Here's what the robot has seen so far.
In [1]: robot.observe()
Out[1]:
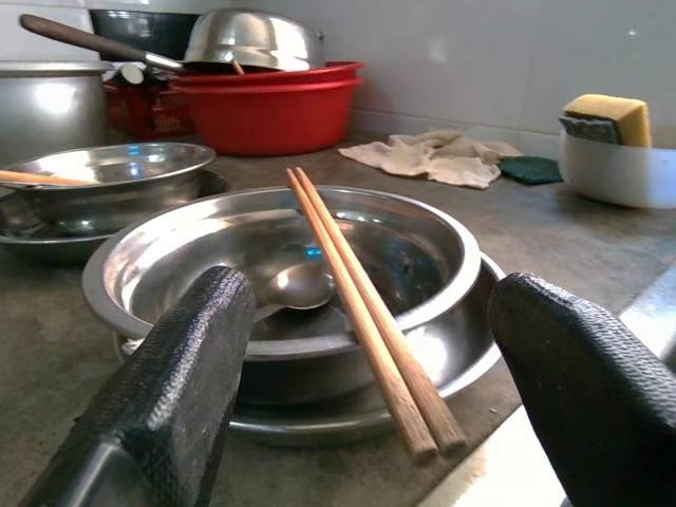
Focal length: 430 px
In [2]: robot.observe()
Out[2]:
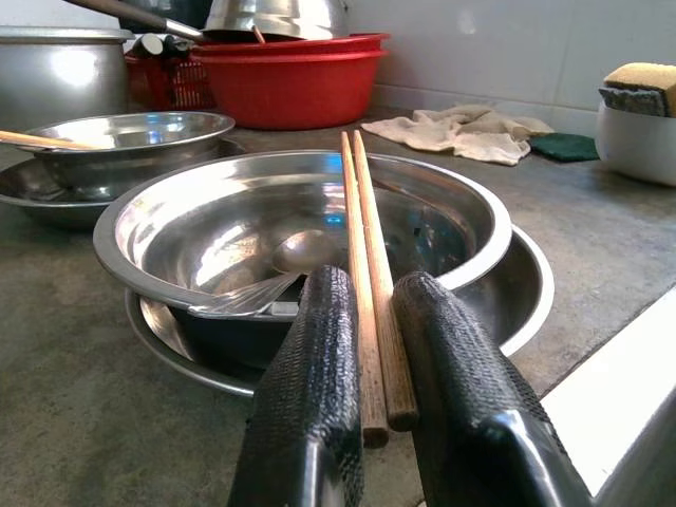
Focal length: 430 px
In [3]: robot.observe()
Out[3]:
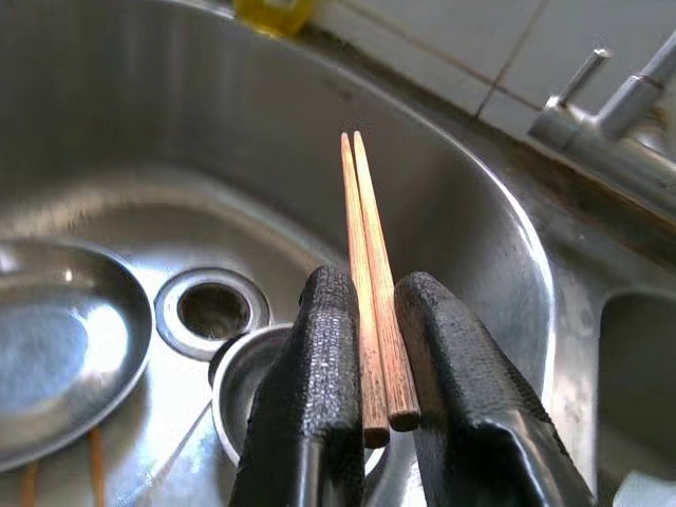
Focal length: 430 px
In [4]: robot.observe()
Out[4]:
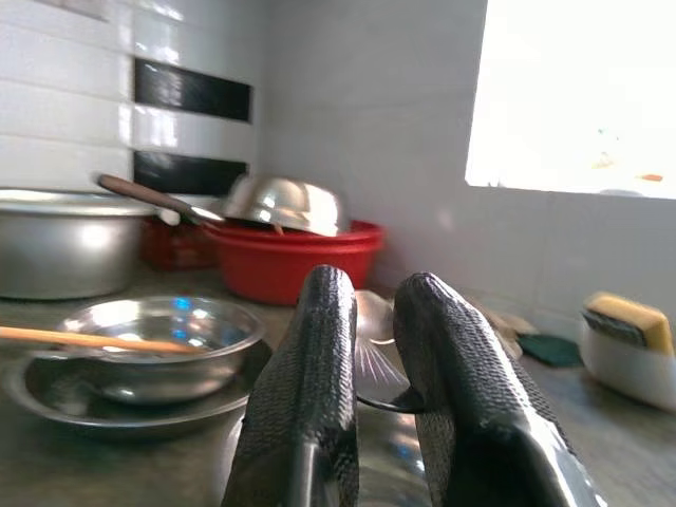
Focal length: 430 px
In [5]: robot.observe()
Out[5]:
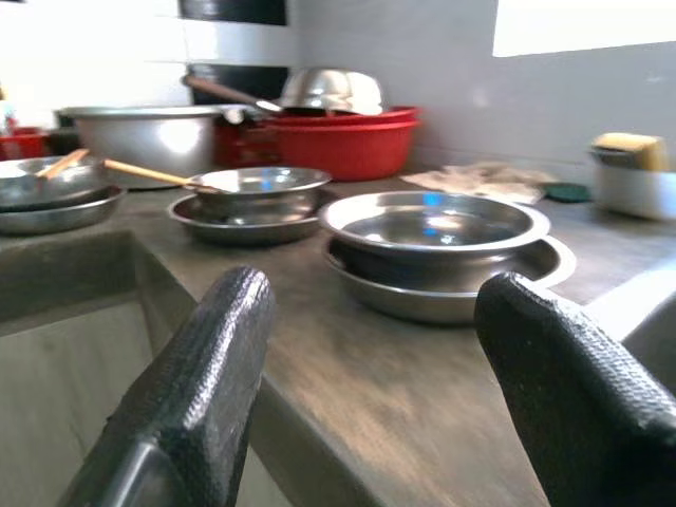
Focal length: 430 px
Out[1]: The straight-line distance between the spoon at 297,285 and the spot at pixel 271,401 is 10.7 centimeters.
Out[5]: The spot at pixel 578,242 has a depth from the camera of 40.8 centimeters.
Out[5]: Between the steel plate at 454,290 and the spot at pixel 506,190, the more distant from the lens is the spot at pixel 506,190.
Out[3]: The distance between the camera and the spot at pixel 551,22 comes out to 33.5 centimeters.
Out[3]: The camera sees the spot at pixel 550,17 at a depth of 33.3 centimeters.
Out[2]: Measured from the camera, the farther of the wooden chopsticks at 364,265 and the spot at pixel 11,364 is the spot at pixel 11,364.
